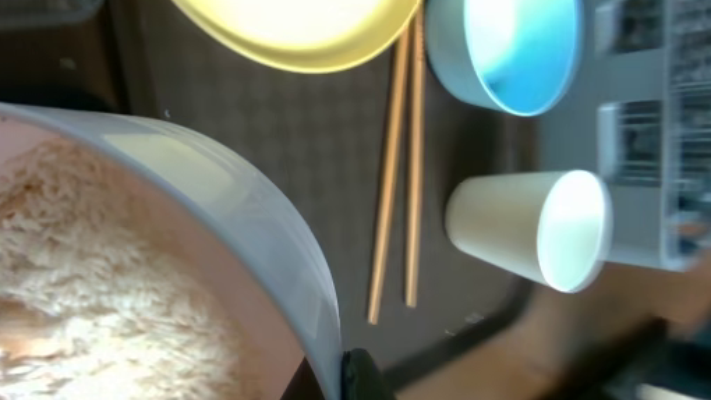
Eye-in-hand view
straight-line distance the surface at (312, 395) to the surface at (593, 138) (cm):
35
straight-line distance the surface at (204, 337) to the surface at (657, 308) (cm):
63
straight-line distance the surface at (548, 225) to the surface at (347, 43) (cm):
16
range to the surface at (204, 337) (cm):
12
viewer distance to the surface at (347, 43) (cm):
26
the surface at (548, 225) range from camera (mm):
272
